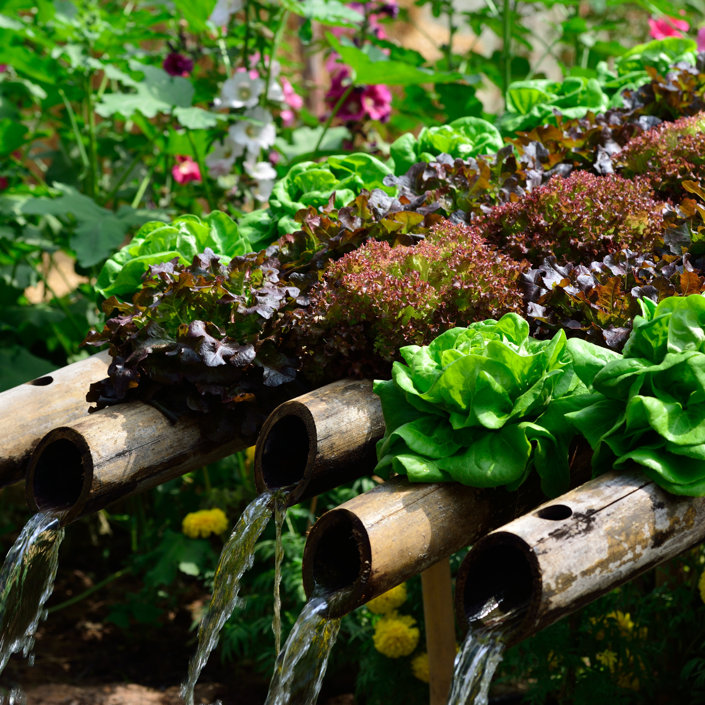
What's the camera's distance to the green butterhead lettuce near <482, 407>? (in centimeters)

118

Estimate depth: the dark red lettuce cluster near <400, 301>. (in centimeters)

134

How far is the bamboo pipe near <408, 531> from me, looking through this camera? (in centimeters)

114

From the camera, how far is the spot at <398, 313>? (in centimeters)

134

